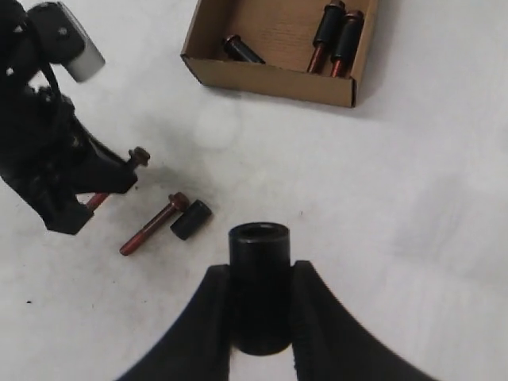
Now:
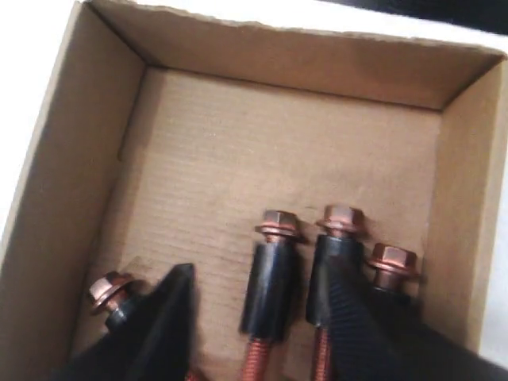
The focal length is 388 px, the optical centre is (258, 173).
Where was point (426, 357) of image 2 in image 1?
on the gripper
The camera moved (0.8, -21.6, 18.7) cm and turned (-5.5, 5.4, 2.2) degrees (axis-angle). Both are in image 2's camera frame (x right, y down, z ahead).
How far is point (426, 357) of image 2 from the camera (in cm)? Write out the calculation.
Match in image 1: it moves with the camera, so can't triangulate
Depth ≈ 6.7 cm
